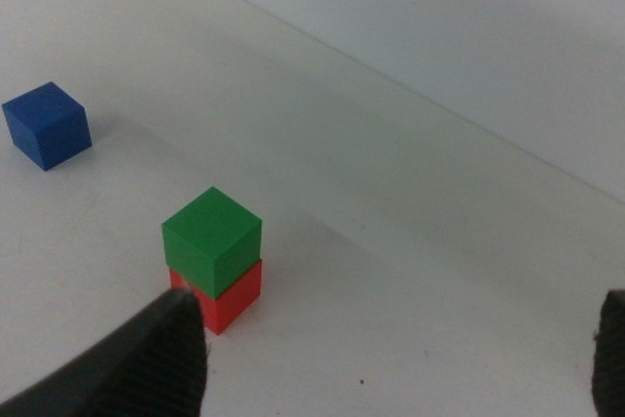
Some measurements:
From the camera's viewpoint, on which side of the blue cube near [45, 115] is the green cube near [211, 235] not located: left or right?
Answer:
Left.
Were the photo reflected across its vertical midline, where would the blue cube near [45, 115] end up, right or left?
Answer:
Right.
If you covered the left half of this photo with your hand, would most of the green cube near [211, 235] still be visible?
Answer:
No.
